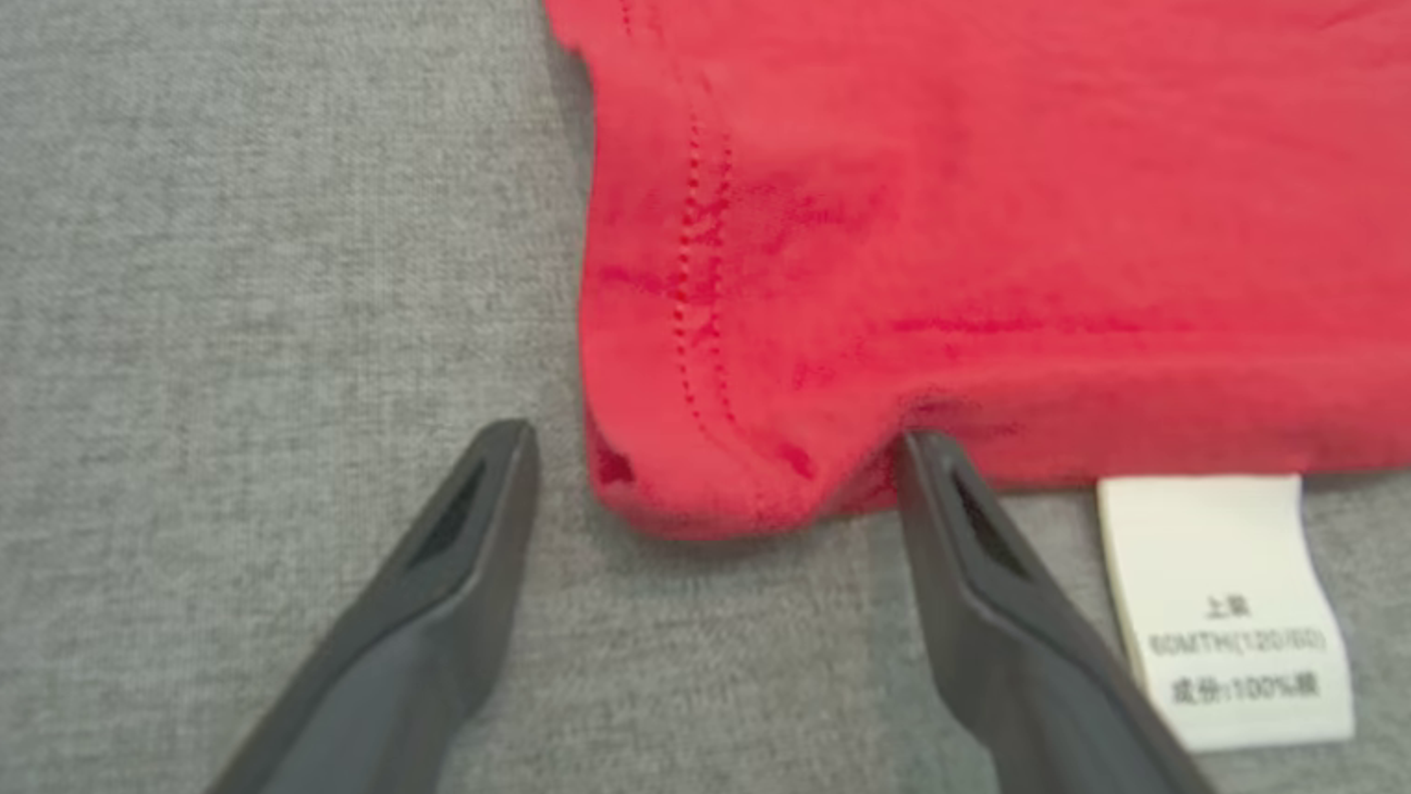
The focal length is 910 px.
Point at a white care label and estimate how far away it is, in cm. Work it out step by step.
Pixel: (1232, 606)
Opposite edges: (1211, 475), (1243, 749)
Span in the image = √((1243 − 1211)² + (749 − 475)²) = 276 px
Physical span ≈ 3.2 cm
Distance from the camera = focal length × physical span ÷ span in the image = 910 × 3.2 ÷ 276 = 10.6 cm
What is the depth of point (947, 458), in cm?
9.5
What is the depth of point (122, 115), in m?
0.12
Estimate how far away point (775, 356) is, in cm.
11.1
